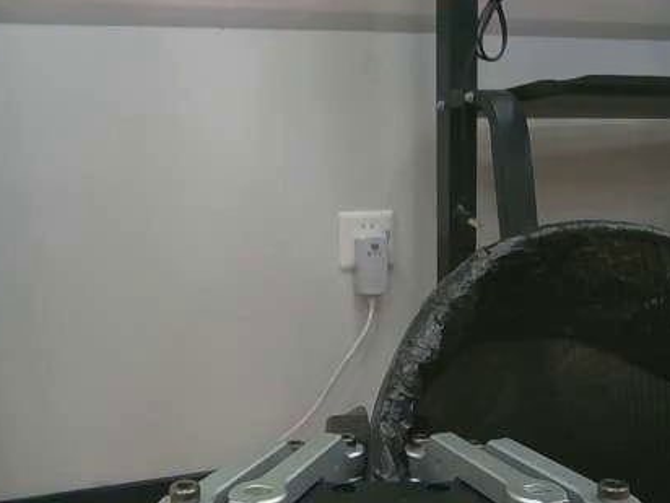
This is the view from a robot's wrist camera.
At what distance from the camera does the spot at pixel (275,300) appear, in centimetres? 93.1 centimetres
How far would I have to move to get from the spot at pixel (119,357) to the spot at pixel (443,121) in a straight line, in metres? 0.543 metres
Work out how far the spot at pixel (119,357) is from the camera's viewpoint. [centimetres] 88.6 centimetres
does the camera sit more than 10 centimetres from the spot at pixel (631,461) yes
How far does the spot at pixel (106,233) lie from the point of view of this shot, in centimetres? 86.4 centimetres
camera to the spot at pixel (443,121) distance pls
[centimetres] 83.9 centimetres
